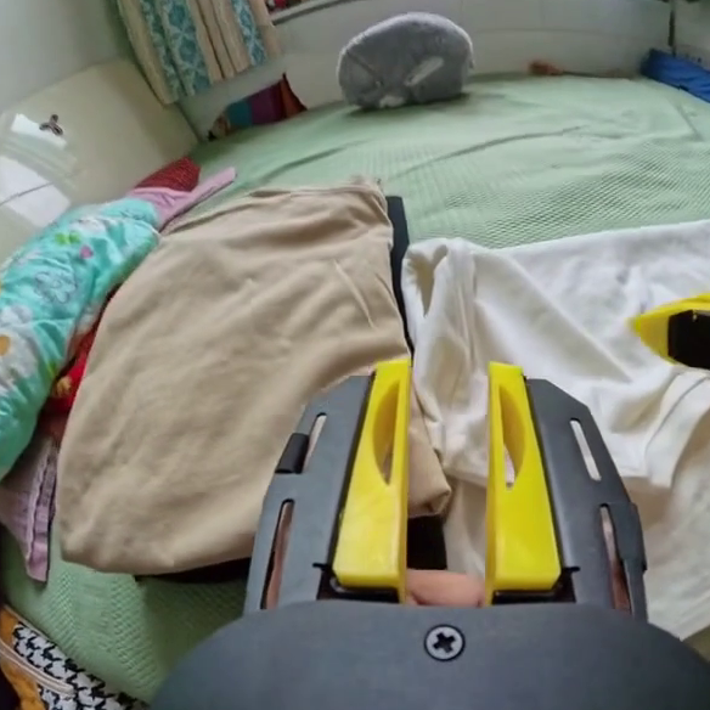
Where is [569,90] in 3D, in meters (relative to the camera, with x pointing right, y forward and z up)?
(0.640, 0.804, 0.928)

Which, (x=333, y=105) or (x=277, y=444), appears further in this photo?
(x=333, y=105)

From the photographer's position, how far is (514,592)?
53 millimetres

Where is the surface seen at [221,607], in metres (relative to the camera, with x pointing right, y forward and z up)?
(-0.125, 0.231, -0.199)

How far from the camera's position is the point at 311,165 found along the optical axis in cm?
74.4

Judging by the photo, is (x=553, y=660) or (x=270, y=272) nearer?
(x=553, y=660)

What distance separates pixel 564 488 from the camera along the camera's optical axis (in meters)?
0.066

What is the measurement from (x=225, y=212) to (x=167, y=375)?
0.212 metres

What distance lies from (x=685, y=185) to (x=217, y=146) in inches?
66.72

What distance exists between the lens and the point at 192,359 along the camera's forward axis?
24.8 cm

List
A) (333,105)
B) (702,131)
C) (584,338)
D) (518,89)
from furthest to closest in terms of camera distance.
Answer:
(333,105) > (518,89) > (702,131) > (584,338)

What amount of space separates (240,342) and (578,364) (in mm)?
270

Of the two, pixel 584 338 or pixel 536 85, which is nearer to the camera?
pixel 584 338

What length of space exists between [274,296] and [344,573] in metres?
0.243

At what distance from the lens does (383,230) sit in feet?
1.093

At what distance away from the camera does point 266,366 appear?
0.245 meters

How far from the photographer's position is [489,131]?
62.1 cm

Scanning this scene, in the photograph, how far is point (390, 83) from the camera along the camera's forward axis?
3.053 ft

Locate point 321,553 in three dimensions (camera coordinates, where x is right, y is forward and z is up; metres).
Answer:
(-0.009, 0.066, -0.041)

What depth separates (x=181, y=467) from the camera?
0.205 metres

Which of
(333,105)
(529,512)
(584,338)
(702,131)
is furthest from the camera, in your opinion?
(333,105)

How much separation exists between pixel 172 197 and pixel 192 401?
3.108 feet

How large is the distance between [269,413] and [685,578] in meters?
0.300
